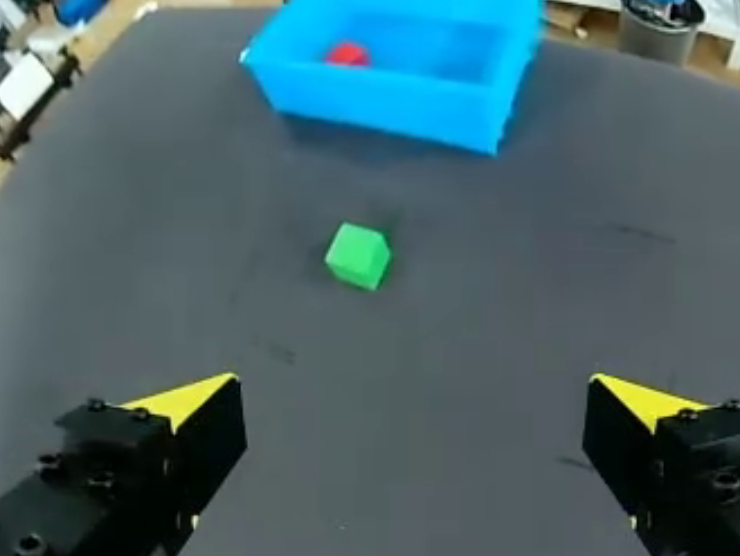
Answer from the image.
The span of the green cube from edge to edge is 3.8 cm.
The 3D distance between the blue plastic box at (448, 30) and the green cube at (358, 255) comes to 25.8 cm.
